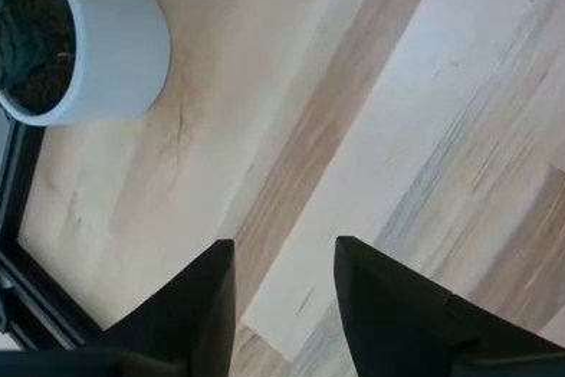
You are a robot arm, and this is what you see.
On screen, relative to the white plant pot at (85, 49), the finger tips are lower.
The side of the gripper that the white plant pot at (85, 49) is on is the left.
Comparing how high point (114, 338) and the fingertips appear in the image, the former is lower.
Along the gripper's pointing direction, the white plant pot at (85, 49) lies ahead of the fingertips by 166 mm.
